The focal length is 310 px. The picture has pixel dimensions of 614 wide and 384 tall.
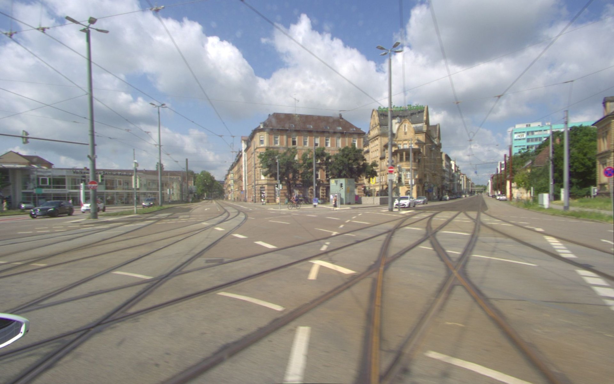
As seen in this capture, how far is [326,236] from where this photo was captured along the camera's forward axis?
11.7 m

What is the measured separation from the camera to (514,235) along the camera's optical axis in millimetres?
11356

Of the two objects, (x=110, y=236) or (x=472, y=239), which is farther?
(x=110, y=236)

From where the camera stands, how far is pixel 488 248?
8465 mm

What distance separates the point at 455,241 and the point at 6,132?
28384 millimetres

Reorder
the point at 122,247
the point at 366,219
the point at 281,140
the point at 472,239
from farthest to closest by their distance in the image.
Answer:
the point at 281,140, the point at 366,219, the point at 472,239, the point at 122,247

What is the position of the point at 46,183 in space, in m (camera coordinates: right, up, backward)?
(-52.62, 2.87, -63.38)

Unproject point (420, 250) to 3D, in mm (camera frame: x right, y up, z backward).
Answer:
(3028, -1351, -8420)

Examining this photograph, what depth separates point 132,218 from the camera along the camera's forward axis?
22.7m

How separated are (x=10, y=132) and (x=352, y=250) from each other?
26.2 m

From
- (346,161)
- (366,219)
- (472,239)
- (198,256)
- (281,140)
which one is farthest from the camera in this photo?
(281,140)

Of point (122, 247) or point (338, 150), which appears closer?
point (122, 247)

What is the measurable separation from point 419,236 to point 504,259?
13.7 feet

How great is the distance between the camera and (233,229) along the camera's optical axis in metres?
14.5

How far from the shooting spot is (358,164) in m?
63.0

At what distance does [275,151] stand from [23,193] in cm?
4696

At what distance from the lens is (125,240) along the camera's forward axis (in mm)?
11079

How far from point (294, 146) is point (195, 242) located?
60226 millimetres

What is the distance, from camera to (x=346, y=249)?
8.64 metres

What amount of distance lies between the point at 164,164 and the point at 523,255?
4618cm

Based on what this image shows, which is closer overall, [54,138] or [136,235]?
[136,235]

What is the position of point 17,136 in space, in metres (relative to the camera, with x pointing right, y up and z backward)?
(-20.13, 4.12, -21.77)

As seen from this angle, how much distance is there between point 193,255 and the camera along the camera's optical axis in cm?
811
